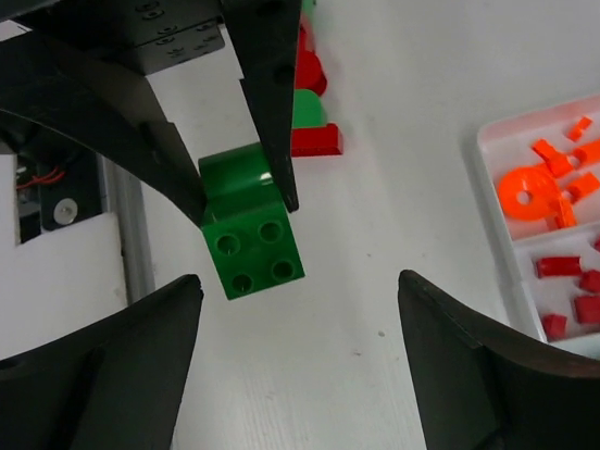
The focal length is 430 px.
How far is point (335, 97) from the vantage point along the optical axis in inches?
17.23

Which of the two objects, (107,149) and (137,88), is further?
(137,88)

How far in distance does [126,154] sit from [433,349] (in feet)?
0.386

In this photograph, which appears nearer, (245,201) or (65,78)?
(65,78)

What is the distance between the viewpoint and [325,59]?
1.479 feet

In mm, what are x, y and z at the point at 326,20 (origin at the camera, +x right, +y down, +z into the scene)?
(29, -222, 462)

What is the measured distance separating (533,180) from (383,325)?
17.6 cm

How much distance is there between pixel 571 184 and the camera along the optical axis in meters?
0.344

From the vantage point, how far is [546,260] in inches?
13.17

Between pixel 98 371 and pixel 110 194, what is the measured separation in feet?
1.426

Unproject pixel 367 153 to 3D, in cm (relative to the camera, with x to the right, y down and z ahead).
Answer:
(6.6, -6.9, 41.4)

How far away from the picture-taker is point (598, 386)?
44 millimetres

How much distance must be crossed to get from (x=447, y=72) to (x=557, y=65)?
0.322 feet

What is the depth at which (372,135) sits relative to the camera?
41.8 centimetres

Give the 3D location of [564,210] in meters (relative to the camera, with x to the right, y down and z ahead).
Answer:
(0.209, -0.012, 0.330)

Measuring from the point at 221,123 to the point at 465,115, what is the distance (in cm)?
24.9

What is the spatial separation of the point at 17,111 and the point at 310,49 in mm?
363

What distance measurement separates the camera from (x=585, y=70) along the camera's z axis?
380 mm

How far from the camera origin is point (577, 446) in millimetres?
53

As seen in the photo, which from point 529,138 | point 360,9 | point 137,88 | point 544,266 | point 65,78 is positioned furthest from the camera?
point 360,9

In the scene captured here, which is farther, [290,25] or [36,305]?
[36,305]

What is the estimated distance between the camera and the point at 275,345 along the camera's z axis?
0.393 meters

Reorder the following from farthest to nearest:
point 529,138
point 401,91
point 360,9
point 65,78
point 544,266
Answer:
1. point 360,9
2. point 401,91
3. point 529,138
4. point 544,266
5. point 65,78
